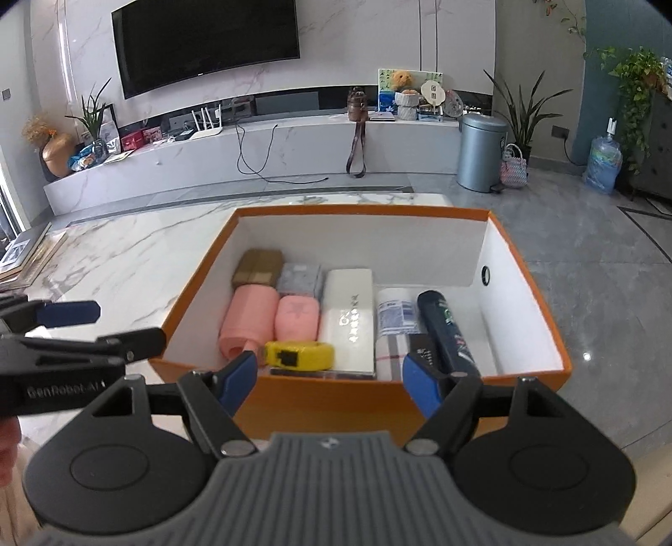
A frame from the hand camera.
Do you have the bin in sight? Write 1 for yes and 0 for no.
1

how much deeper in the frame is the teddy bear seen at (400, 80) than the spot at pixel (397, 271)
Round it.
4 ft

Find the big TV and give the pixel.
(206, 40)

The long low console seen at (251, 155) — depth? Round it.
5 ft

